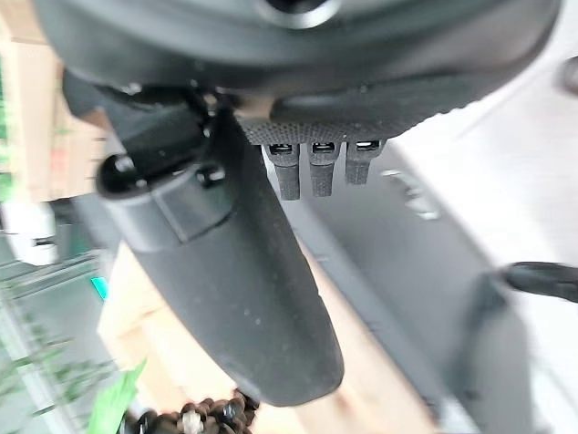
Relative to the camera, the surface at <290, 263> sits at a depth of 8 centimetres.
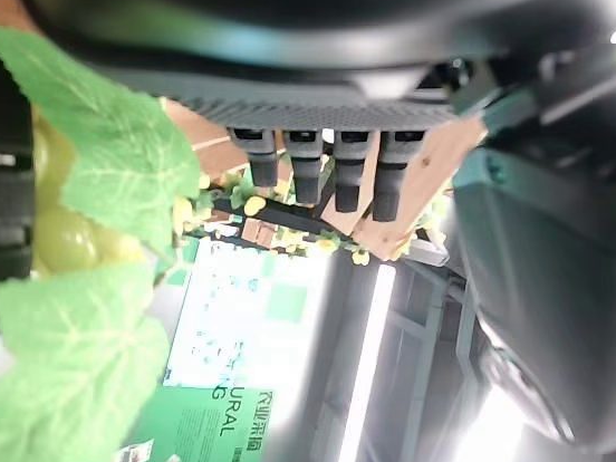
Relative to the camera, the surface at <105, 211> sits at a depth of 15 centimetres.
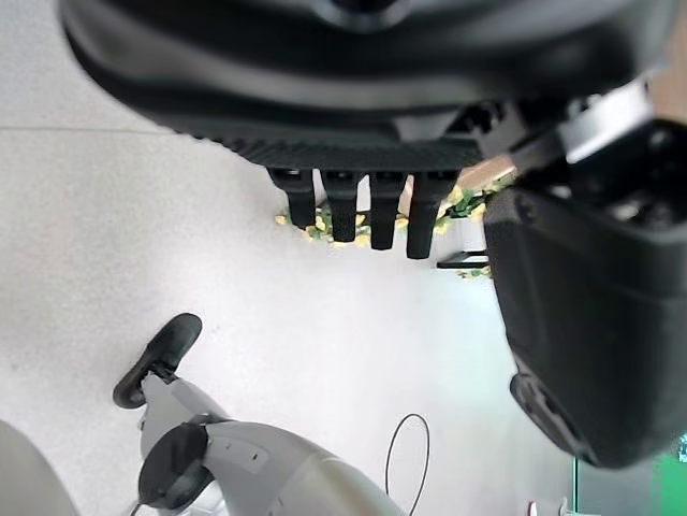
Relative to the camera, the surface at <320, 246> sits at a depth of 88 centimetres.
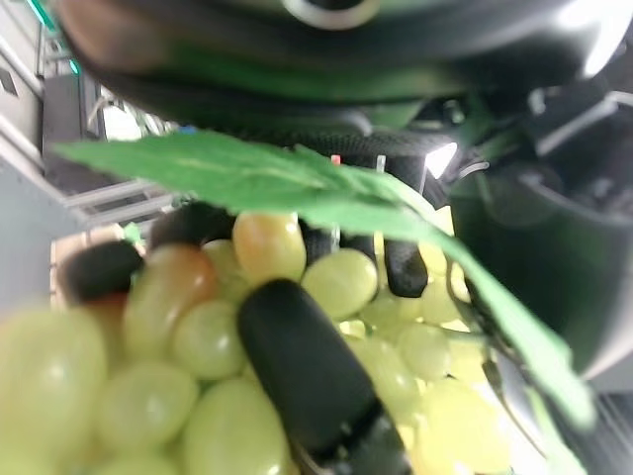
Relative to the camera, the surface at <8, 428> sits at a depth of 6 centimetres.
